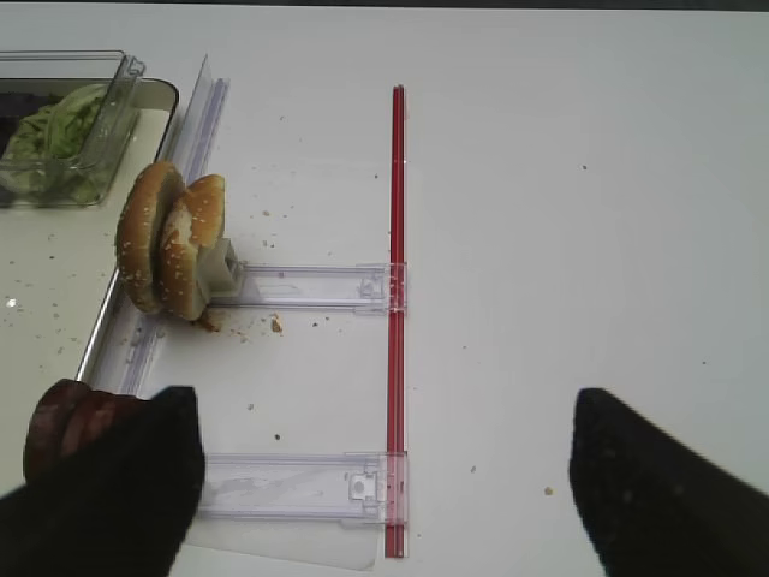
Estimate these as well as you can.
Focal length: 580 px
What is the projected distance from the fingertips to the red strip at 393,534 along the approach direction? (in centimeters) 14.2
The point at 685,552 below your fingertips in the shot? yes
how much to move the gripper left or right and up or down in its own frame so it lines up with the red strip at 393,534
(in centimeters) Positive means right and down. 0.4, 17.3
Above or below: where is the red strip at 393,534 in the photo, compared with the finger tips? below
